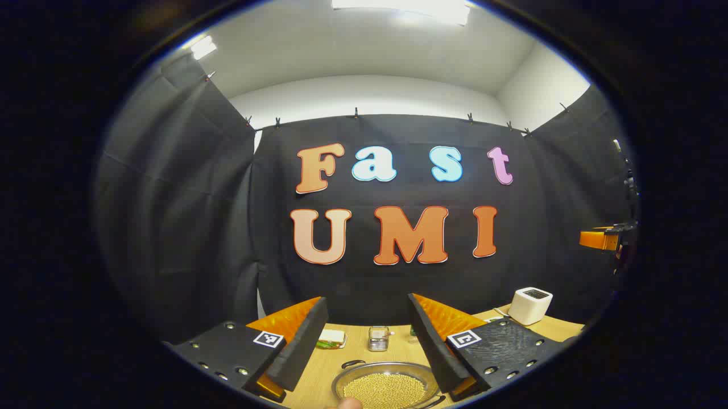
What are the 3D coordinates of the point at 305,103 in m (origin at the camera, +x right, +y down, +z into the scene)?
(-0.490, -0.994, 1.234)

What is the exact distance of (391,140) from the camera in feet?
2.912

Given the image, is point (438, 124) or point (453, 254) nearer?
point (453, 254)

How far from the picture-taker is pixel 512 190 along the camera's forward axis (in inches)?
30.50

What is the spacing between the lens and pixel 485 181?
796 mm

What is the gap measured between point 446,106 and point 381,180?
1037 mm

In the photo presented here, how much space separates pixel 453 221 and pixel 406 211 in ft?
0.764

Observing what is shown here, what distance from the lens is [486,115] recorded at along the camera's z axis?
3.706ft

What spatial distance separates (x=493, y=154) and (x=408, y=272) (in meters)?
0.876

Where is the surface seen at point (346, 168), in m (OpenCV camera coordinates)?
(-0.086, -0.222, 0.872)

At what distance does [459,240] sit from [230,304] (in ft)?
3.809

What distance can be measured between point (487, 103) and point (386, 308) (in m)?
2.051

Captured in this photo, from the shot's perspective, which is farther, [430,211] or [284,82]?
[284,82]

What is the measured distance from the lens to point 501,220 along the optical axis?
76.0 cm

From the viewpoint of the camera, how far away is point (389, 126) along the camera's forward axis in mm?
902

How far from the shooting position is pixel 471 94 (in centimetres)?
116.8

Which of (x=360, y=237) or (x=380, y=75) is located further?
(x=380, y=75)

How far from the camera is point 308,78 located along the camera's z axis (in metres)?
1.294

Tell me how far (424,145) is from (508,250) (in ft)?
2.636

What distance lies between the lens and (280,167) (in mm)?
907

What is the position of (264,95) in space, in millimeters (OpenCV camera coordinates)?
(-974, -1258, 1263)
